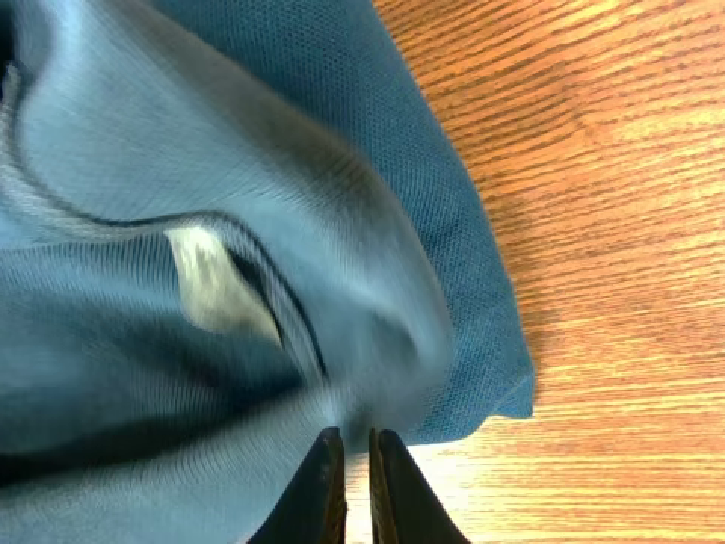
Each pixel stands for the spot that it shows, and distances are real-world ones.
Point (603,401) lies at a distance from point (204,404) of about five inches.
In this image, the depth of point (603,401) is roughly six inches.
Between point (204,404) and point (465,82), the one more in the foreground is point (465,82).
